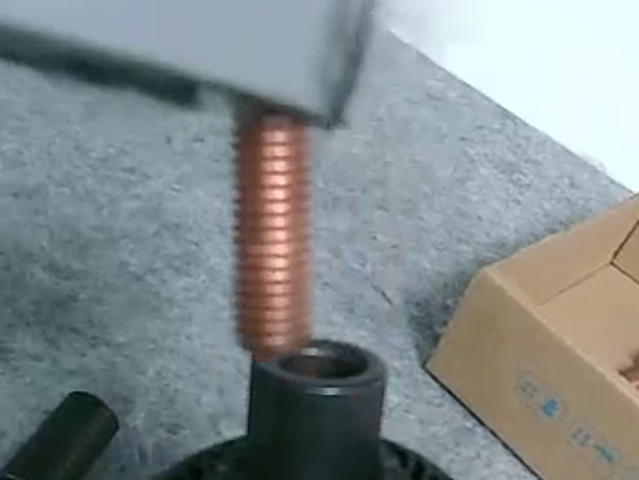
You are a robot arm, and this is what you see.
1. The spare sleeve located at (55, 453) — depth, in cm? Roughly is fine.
22
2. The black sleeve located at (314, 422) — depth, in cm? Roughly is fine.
11
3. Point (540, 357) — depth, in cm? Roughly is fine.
26
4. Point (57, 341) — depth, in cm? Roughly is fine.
26
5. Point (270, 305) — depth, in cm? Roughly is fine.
10
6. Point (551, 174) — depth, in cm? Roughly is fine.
45
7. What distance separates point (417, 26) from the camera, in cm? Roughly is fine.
53
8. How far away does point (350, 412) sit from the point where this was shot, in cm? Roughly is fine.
11
